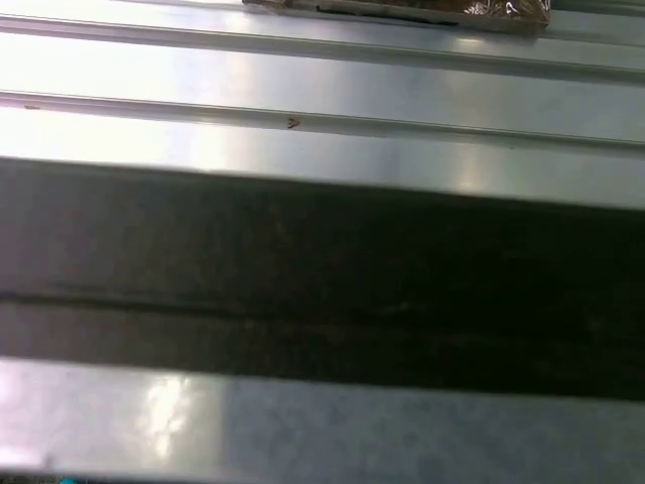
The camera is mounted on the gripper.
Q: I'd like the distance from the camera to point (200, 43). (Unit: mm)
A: 206 millimeters
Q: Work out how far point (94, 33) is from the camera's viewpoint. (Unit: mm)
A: 205 millimeters
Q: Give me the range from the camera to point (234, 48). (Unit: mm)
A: 208 millimeters
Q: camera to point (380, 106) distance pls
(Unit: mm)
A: 206 millimeters
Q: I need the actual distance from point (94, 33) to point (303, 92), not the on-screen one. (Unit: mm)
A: 113 millimeters
